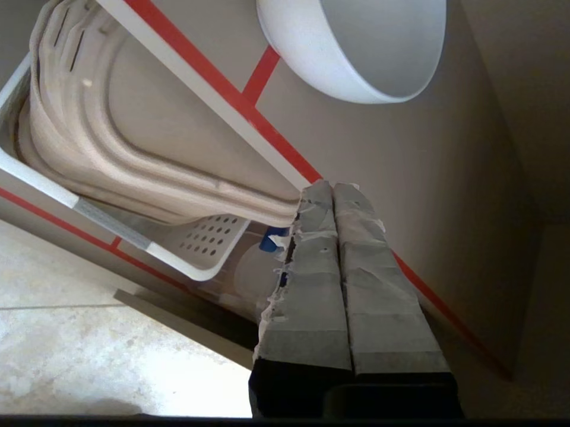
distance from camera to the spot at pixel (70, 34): 23.4 cm
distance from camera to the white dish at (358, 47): 20.6 cm
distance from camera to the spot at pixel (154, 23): 15.9 cm
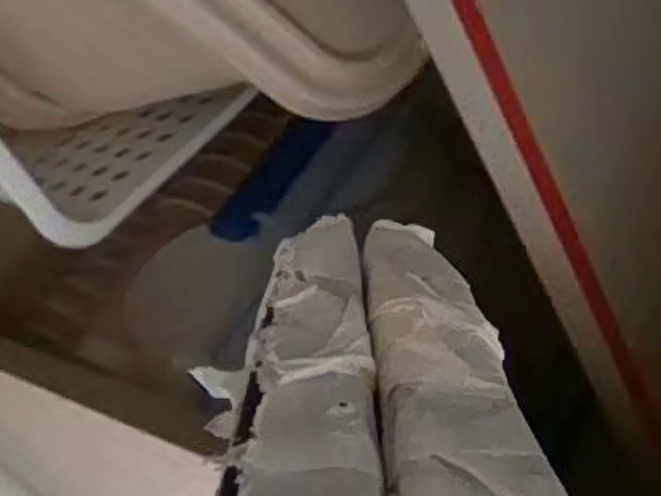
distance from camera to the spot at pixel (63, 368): 41.3 cm
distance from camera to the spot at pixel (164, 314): 54.7 cm
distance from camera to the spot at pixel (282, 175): 55.4 cm
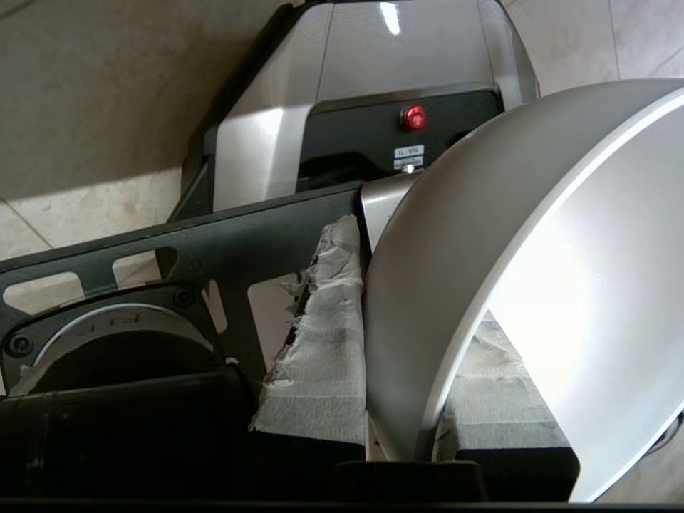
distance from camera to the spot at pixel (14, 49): 53.3 cm
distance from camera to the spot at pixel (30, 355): 22.2 cm
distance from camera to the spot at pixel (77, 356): 19.0 cm
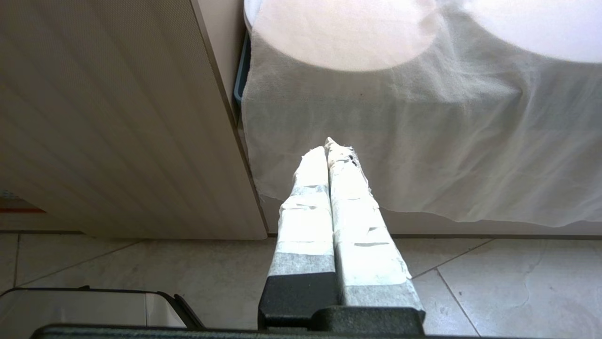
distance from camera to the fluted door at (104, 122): 33.3 cm
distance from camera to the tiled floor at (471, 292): 63.2 cm
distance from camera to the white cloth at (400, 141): 36.6 cm
